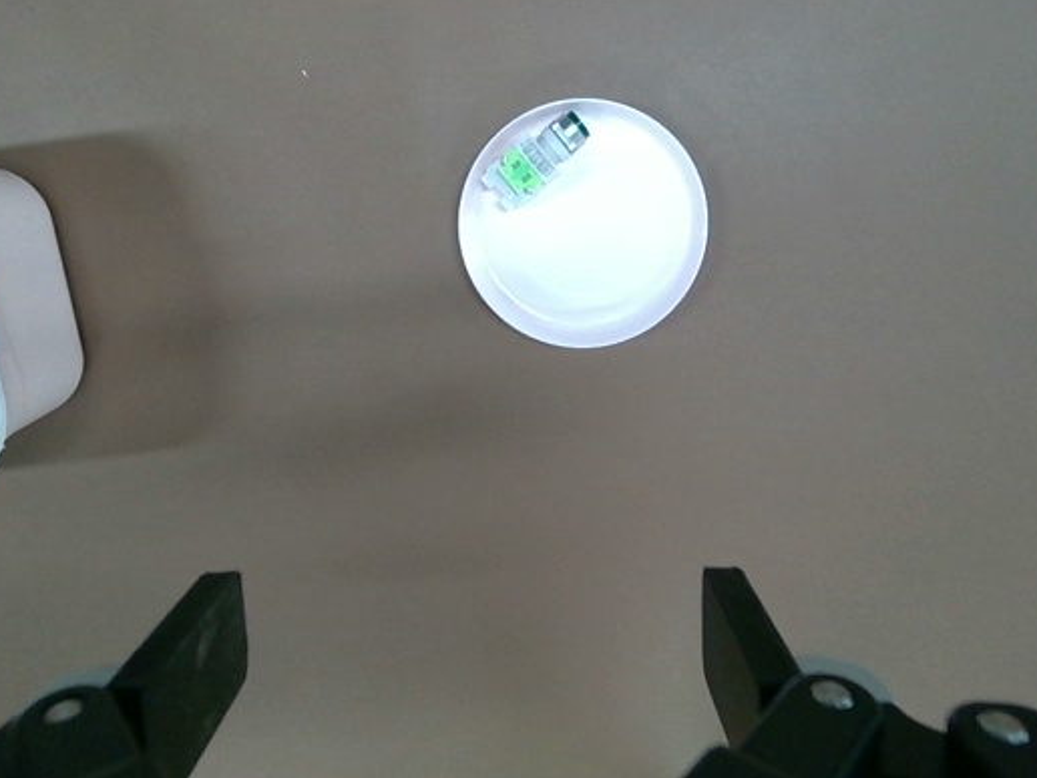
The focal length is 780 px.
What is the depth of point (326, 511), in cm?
64.3
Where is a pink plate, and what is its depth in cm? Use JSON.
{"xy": [589, 258], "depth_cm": 59.5}
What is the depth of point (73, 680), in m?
0.681
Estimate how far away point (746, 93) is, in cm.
57.4
